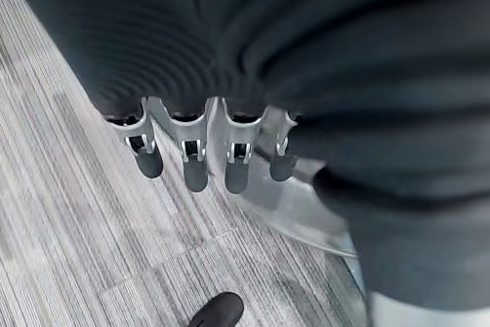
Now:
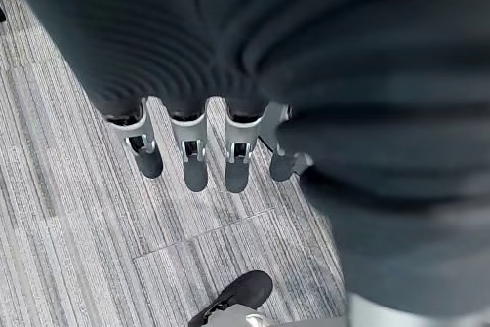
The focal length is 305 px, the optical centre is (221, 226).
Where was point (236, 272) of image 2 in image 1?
[206, 296]
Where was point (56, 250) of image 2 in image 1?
[15, 294]
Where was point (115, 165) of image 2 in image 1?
[72, 200]
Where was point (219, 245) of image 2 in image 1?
[185, 270]
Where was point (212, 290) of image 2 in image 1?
[182, 317]
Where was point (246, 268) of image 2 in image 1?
[215, 291]
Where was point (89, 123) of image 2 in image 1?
[41, 162]
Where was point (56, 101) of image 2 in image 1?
[5, 143]
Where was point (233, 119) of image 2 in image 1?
on the gripper
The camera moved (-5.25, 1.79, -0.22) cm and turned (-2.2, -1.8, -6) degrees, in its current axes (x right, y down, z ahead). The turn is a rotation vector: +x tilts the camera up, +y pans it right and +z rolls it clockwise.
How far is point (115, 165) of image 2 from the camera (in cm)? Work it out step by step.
Match in image 1: (72, 200)
Lens distortion: small
Without the rotation = (72, 200) rotated by (2.2, 1.8, 6) degrees = (87, 174)
Disparity in x = 87 - 115 = -28 px
Pixels from centre = 87 - 221 = -134 px
Depth = (focal length * move right - pixels from centre * move ahead) / disparity = (305 * (-5.25) - (-134) * (-0.22)) / (-28) = (-1601.25 - 29.48) / (-28) = -1630.73 / (-28) = 58.2 cm
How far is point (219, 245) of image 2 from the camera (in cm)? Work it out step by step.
Match in image 1: (185, 270)
Lens distortion: small
Without the rotation = (185, 270) rotated by (2.2, 1.8, 6) degrees = (191, 255)
Disparity in x = 191 - 219 = -28 px
Pixels from centre = 191 - 221 = -30 px
Depth = (focal length * move right - pixels from centre * move ahead) / disparity = (305 * (-5.25) - (-30) * (-0.22)) / (-28) = (-1601.25 - 6.6) / (-28) = -1607.85 / (-28) = 57.4 cm
